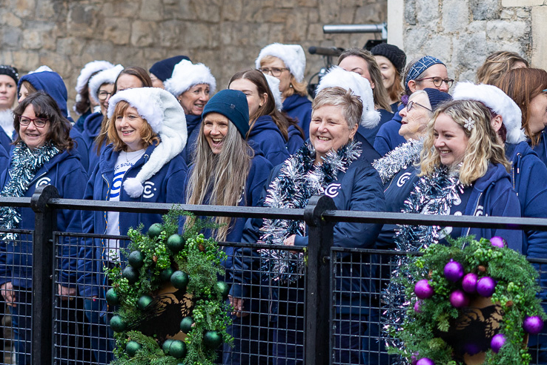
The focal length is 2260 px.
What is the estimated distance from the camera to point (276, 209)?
828cm

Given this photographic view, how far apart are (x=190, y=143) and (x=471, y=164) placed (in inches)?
134

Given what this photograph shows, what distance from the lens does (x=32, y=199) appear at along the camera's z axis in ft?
30.3

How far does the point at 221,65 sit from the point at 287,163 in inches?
657

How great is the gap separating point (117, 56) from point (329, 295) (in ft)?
54.3

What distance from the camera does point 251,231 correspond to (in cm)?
963

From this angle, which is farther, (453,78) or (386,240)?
(453,78)

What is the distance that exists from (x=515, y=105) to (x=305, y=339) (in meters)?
1.84

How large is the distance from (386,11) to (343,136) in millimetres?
14621

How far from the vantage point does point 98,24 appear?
951 inches

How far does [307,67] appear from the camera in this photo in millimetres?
24872

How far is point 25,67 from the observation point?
23093mm

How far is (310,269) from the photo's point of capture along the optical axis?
318 inches

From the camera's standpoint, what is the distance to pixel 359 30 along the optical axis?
20596 millimetres

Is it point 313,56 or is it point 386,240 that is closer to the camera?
point 386,240

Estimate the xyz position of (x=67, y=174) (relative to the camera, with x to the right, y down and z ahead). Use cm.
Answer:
(-105, -4, 1150)

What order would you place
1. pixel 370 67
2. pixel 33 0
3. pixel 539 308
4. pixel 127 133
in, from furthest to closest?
1. pixel 33 0
2. pixel 370 67
3. pixel 127 133
4. pixel 539 308

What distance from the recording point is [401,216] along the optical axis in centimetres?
765

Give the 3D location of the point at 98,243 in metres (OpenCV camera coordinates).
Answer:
(-0.79, 0.28, 10.20)

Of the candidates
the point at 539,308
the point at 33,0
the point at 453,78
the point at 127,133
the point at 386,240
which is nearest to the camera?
the point at 539,308

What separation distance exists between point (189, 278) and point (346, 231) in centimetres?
66

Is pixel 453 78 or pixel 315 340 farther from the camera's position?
pixel 453 78

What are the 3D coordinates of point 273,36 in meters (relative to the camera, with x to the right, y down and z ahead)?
(0.00, -1.65, 25.57)
